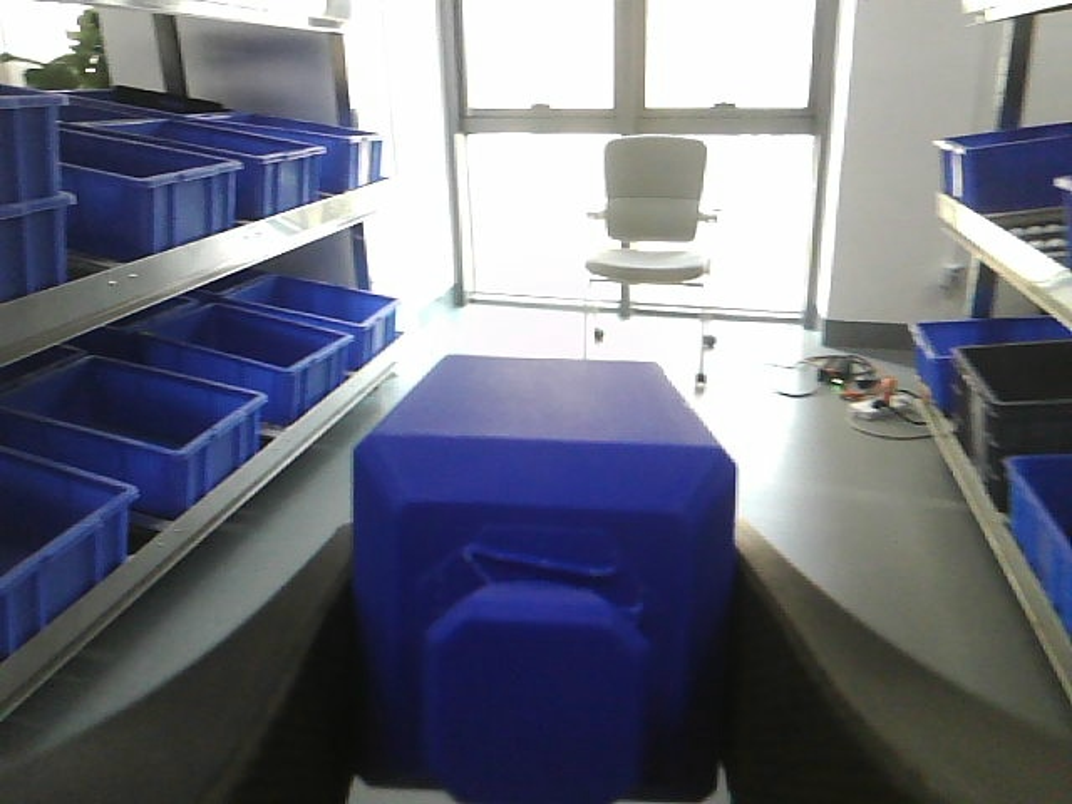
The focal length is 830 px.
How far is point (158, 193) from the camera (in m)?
1.581
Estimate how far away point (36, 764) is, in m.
0.065
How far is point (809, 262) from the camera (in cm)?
366.7
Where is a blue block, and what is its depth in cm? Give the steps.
Position in the image: (546, 505)
Edge pixels: (354, 579), (732, 579)
Size in pixels = 732 − 354 = 378 px
Physical size ≈ 4.4 cm
Depth = focal length × physical size / size in pixels = 830 × 4.4 / 378 = 9.7 cm
